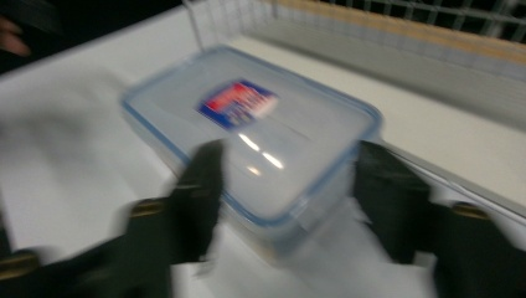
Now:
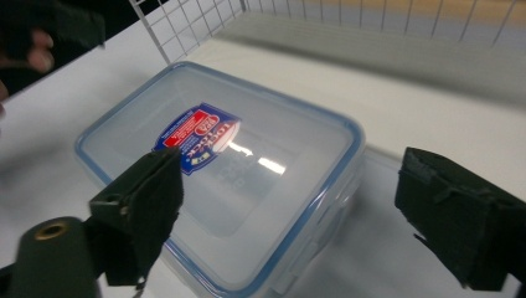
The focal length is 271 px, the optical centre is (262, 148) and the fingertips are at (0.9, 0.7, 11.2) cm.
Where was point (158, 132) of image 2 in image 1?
[200, 96]
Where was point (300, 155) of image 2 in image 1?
[328, 128]
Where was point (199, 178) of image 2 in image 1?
[241, 136]
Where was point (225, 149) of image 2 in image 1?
[264, 117]
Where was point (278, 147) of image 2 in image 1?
[310, 120]
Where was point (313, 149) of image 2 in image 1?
[339, 125]
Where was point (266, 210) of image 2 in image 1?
[298, 165]
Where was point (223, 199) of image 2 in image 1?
[262, 154]
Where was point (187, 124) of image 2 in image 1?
[228, 93]
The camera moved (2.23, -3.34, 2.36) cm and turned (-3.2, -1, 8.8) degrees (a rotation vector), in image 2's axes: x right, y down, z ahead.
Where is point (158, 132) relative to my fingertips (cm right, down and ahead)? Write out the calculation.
Same point in image 1: (200, 96)
Lens distortion: small
Without the rotation = (200, 96) rotated by (3.2, 1, -8.8) degrees = (196, 90)
Shift in y = 90 − 132 = -42 px
Pixels from centre = 90 − 148 = -58 px
Depth = (focal length × move down − pixels from centre × move ahead) / shift = (271 × (-3.34) − (-58) × 2.36) / (-42) = (-905.14 − (-136.88)) / (-42) = -768.26 / (-42) = 18.3 cm
Right of the camera = (x − centre x) × depth / focal length = (158 − 262) × 18.3 / 271 = -7.0 cm
Down from the camera = (y − centre y) × depth / focal length = (132 − 148) × 18.3 / 271 = -1.1 cm
Offset = (right, down, depth) − fingertips = (-7.0, -1.1, 18.3) − (0.9, 0.7, 11.2) = (-7.9, -1.8, 7.1) cm
Between the fingers? no
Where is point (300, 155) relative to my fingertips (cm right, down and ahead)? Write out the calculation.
Same point in image 1: (328, 128)
Lens distortion: small
Without the rotation = (328, 128) rotated by (3.2, 1, -8.8) degrees = (328, 102)
Shift in y = 102 − 155 = -53 px
Pixels from centre = 102 − 148 = -46 px
Depth = (focal length × move down − pixels from centre × move ahead) / shift = (271 × (-3.34) − (-46) × 2.36) / (-53) = (-905.14 − (-108.56)) / (-53) = -796.58 / (-53) = 15.0 cm
Right of the camera = (x − centre x) × depth / focal length = (300 − 262) × 15.0 / 271 = 2.1 cm
Down from the camera = (y − centre y) × depth / focal length = (155 − 148) × 15.0 / 271 = 0.4 cm
Offset = (right, down, depth) − fingertips = (2.1, 0.4, 15.0) − (0.9, 0.7, 11.2) = (1.2, -0.3, 3.8) cm
Between the fingers? no
